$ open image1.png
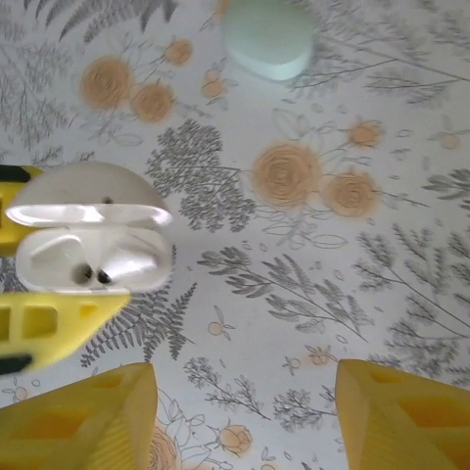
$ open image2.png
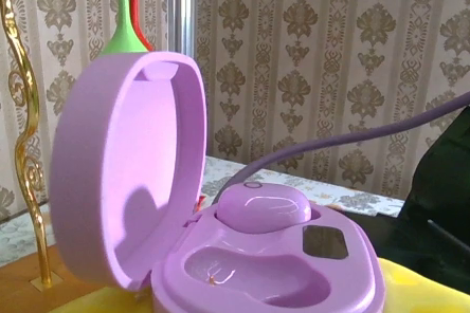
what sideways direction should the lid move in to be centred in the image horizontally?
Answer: right
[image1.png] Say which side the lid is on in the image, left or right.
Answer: left
